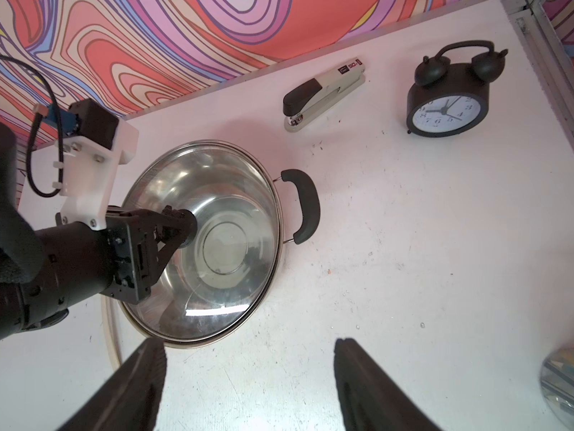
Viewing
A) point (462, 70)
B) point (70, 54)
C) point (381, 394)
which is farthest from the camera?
point (70, 54)

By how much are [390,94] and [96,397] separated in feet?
1.65

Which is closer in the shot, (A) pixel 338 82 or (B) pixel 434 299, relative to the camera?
(B) pixel 434 299

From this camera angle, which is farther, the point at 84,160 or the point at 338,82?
the point at 338,82

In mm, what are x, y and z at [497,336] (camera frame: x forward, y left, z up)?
(325, -246, -133)

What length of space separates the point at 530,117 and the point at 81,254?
1.838 feet

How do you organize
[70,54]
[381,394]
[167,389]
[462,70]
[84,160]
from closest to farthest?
[381,394], [84,160], [462,70], [167,389], [70,54]

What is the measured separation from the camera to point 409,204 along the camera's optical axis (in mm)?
384

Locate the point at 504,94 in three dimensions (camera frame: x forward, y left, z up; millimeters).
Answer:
(402, -314, 165)

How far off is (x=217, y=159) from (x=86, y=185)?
19.2 centimetres

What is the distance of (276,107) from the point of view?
48.2 centimetres

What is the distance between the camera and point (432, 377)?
1.063 ft

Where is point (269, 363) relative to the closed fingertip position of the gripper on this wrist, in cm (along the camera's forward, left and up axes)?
(26.4, 1.5, -15.5)

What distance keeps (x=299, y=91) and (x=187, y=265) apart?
0.35 metres

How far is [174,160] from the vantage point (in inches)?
14.05

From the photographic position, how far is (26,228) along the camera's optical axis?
11.8cm

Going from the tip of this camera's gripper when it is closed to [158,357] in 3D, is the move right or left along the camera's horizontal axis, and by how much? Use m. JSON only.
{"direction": "left", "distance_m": 0.030}

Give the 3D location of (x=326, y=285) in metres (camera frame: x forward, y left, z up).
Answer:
(0.374, -0.056, -0.098)

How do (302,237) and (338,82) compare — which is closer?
(302,237)

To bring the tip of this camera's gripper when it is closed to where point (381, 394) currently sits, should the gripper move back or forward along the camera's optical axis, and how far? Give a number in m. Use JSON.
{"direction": "back", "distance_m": 0.021}

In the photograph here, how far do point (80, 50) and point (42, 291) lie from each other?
1.747 feet

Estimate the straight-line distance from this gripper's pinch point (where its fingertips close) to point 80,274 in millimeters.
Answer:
159

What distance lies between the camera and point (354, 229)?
38.9 cm

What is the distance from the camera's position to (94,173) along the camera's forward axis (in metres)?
0.18

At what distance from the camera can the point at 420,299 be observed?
0.35m

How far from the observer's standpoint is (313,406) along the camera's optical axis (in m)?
0.34

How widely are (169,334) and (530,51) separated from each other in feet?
2.12
